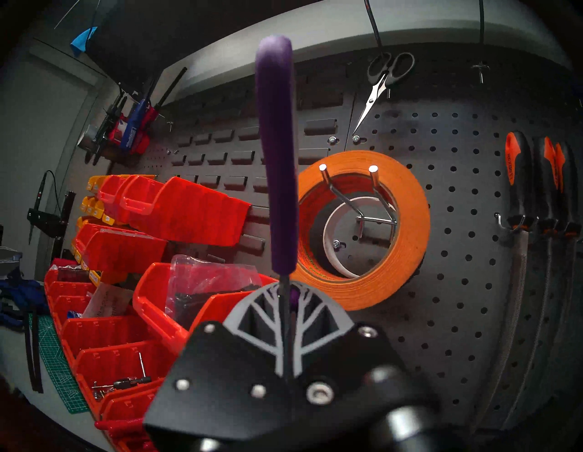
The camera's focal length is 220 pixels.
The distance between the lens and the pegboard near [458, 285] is 21.0 centimeters.
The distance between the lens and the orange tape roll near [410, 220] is 13.2 centimeters.
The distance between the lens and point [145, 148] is 64.9 centimeters.
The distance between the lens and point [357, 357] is 6.4 centimeters.
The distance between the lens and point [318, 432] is 4.1 centimeters.
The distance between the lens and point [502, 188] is 20.4 centimeters.
